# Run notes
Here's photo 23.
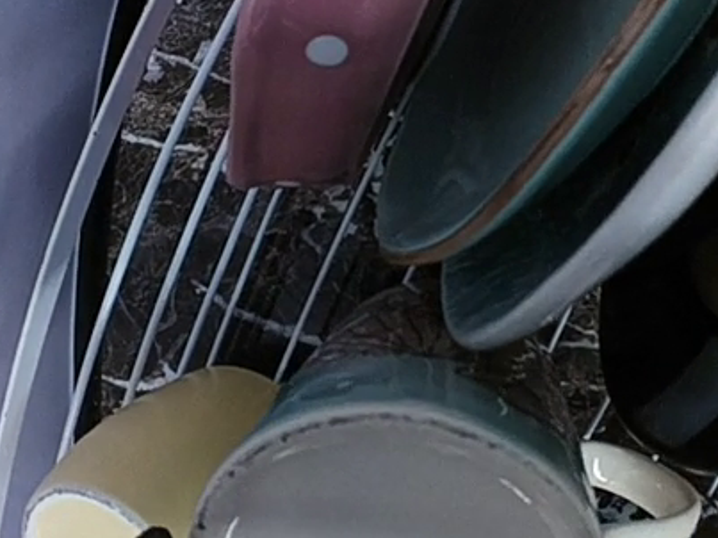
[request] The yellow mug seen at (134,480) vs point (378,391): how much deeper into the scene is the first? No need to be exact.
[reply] 2 inches
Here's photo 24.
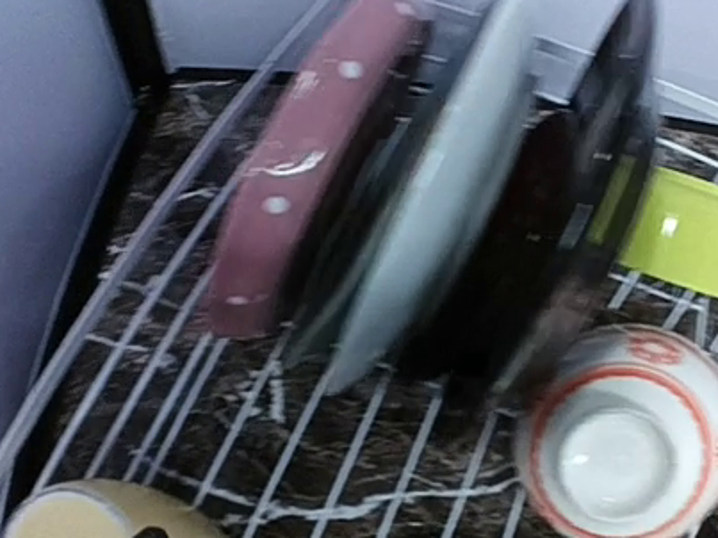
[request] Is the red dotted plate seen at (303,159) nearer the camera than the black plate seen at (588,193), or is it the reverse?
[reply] the black plate
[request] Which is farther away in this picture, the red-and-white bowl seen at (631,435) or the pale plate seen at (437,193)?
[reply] the red-and-white bowl
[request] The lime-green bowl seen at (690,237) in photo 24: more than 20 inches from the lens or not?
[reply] nope
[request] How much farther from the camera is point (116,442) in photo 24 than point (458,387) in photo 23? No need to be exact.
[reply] 9 inches
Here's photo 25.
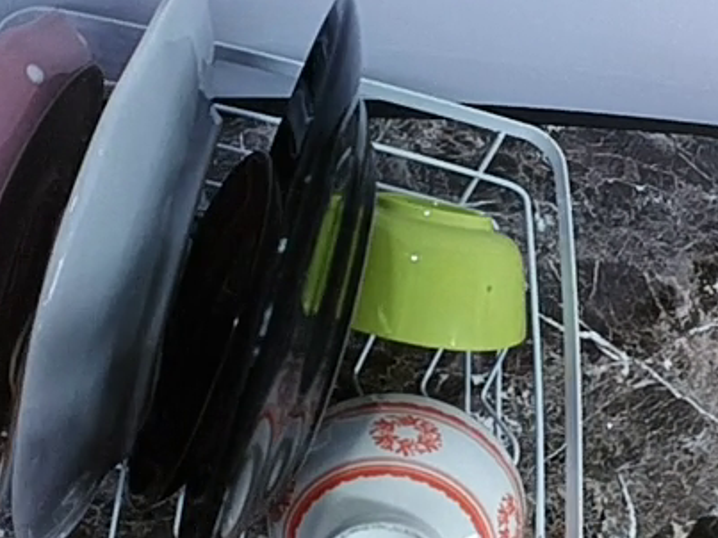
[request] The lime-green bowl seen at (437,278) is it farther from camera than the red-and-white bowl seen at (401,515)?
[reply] yep
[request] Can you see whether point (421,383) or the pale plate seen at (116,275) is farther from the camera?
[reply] point (421,383)
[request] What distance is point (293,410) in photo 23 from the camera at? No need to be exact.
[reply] 4 inches
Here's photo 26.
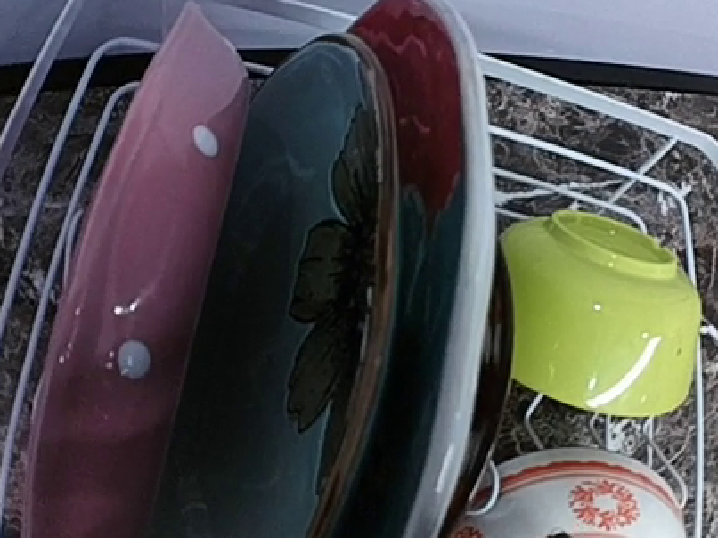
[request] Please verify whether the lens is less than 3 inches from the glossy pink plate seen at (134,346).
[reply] nope
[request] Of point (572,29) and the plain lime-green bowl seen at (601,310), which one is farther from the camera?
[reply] point (572,29)
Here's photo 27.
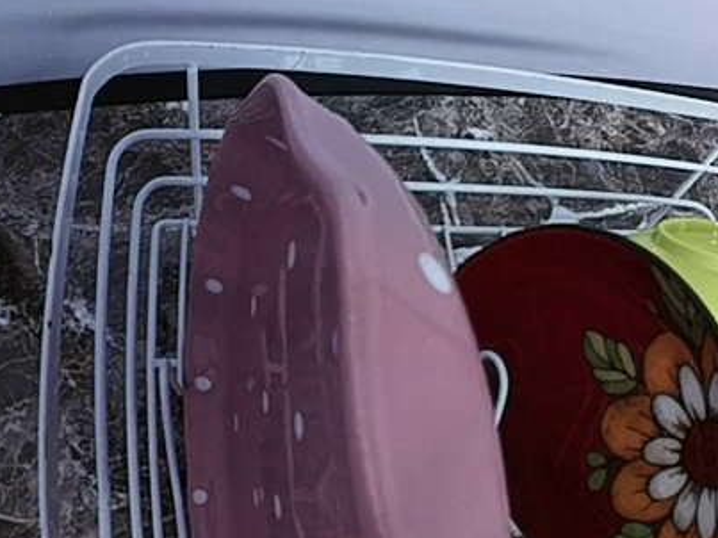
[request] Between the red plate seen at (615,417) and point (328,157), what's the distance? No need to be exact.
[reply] 5 inches
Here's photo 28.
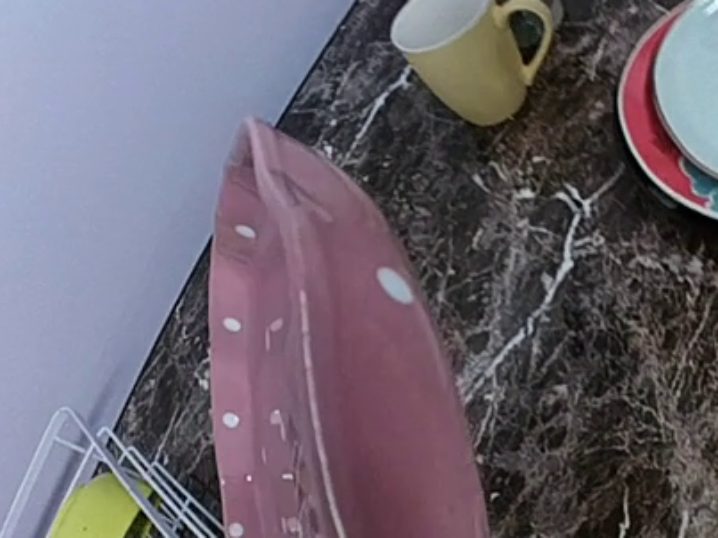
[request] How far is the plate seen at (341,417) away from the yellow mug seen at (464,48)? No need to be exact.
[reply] 15 inches
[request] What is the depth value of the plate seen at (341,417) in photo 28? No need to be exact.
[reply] 3 inches
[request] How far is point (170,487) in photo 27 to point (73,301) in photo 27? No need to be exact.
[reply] 4 inches
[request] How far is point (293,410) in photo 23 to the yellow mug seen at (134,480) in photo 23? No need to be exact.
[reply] 3 inches
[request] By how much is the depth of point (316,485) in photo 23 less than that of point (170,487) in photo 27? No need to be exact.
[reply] 6 inches
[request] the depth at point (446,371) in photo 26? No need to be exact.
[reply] 3 inches
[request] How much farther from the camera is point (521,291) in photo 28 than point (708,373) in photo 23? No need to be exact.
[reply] 11 inches
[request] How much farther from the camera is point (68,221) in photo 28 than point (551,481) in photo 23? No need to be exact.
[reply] 18 inches
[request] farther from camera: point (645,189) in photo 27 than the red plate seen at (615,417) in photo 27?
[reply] yep
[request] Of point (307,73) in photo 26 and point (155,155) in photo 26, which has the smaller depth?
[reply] point (155,155) in photo 26
